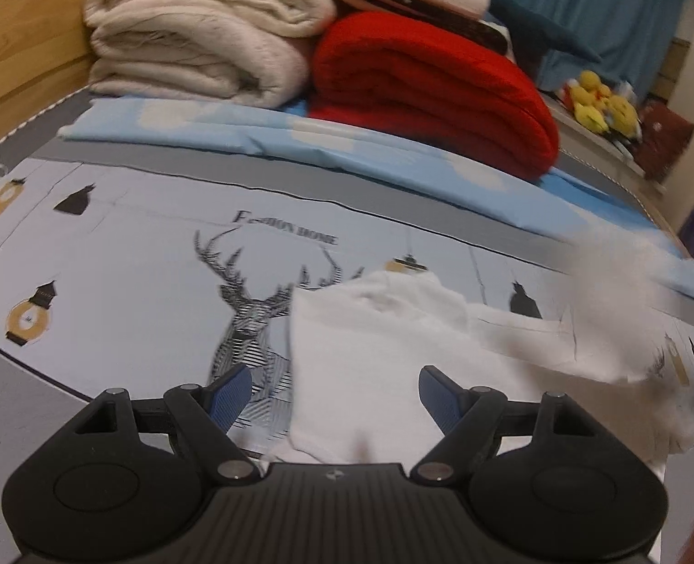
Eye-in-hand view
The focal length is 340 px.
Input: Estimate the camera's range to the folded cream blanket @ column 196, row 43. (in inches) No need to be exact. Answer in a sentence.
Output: The folded cream blanket @ column 196, row 43 is at a depth of 19 inches.
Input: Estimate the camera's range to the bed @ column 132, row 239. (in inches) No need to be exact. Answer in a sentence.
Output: The bed @ column 132, row 239 is at a depth of 12 inches.
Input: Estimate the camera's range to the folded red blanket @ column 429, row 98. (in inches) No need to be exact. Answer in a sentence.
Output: The folded red blanket @ column 429, row 98 is at a depth of 22 inches.
